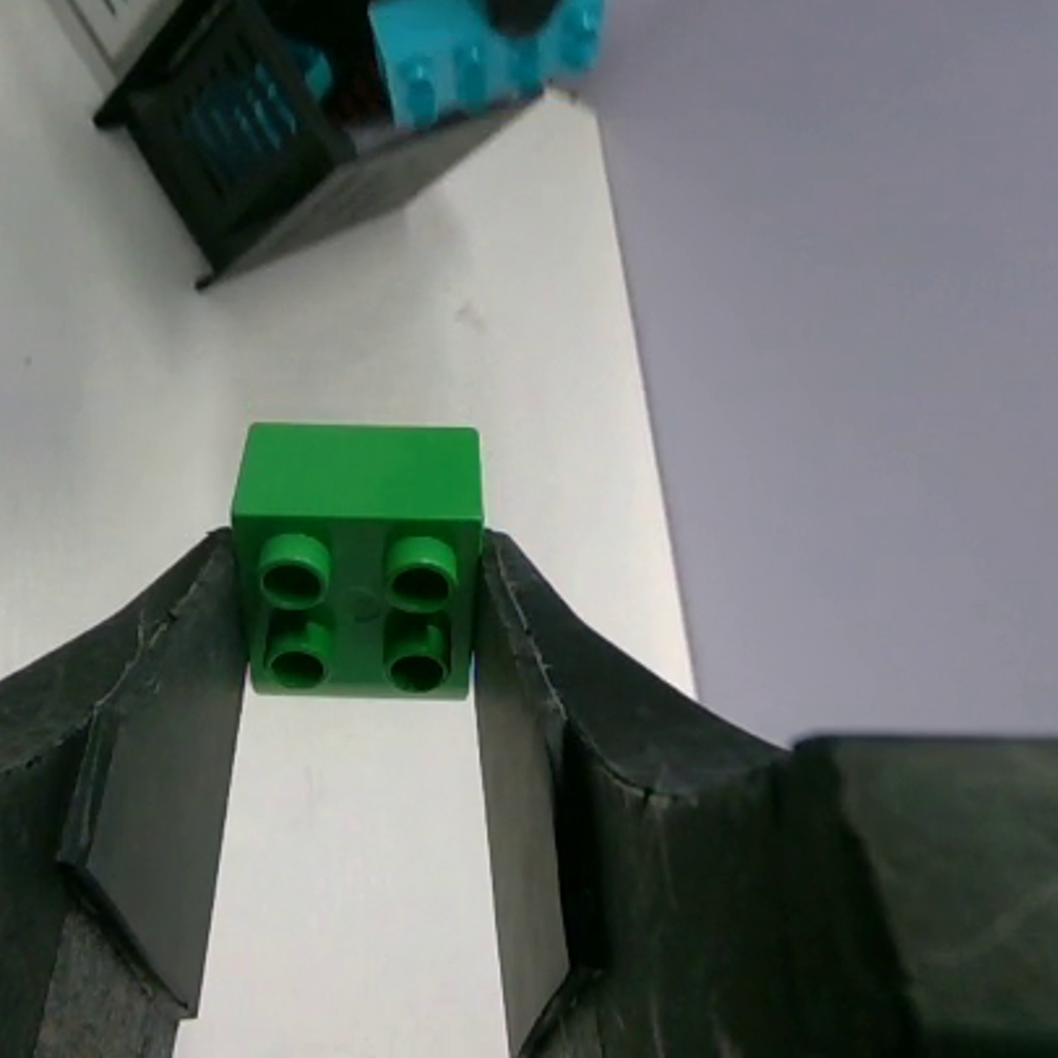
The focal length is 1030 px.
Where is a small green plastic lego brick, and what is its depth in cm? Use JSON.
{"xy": [355, 522], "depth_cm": 12.8}
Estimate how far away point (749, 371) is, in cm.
70.4
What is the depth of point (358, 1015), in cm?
45.4
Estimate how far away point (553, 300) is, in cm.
73.8
